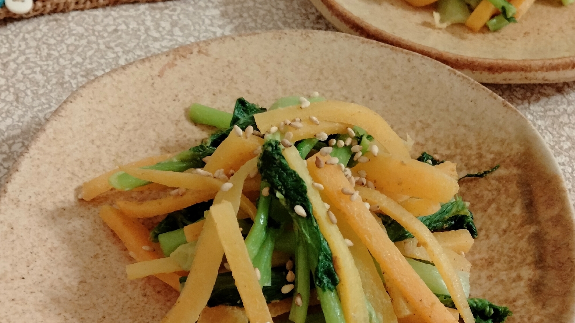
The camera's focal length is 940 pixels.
[INFO] viewer distance to the stir-fried vegetable dish located at [297, 256]: 238 mm
[INFO] pixel [500, 143] depth from viewpoint: 275 mm
[INFO] camera depth of pixel [154, 113]: 283 mm
[INFO] est. distance pixel [76, 185] to the stir-fried vegetable dish located at [297, 256]: 68 mm
[INFO] Euclidean distance pixel [487, 173] to pixel [500, 143]: 10 mm
